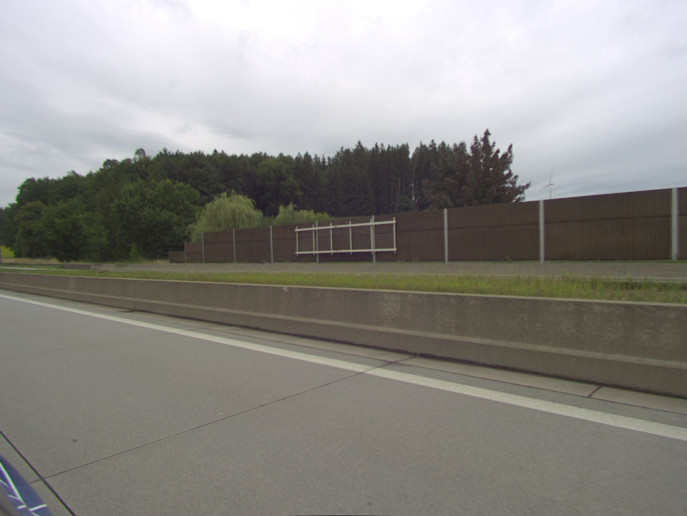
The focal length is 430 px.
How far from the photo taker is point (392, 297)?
7212 mm

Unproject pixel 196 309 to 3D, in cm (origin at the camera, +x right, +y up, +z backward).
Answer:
(-380, -130, -1106)

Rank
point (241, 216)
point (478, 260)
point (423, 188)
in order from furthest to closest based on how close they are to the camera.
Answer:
point (241, 216), point (423, 188), point (478, 260)

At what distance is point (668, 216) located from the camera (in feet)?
67.4

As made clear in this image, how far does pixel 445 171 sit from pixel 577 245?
11.2 meters

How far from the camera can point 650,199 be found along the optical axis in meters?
20.9

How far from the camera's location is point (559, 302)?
18.0 ft

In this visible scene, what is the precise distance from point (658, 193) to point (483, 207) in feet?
28.8

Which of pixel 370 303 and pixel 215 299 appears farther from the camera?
pixel 215 299

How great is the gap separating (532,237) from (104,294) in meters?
21.7

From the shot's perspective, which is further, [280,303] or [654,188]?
[654,188]

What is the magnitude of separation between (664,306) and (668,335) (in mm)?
309

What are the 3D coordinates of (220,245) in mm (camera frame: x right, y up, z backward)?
(-13140, 1252, -45600)

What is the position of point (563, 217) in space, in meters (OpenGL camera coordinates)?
(12.05, 2.16, -23.52)

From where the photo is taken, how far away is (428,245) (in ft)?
95.2

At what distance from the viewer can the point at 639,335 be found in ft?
16.0

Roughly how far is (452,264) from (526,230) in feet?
14.9

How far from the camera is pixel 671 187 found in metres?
20.4

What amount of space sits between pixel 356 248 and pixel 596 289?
26.8m

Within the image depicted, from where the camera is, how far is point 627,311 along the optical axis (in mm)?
4996

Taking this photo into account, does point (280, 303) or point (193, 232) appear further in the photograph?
point (193, 232)

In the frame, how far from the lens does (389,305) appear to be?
23.7 ft

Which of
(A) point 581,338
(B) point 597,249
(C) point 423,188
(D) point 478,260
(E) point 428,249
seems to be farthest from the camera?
(C) point 423,188
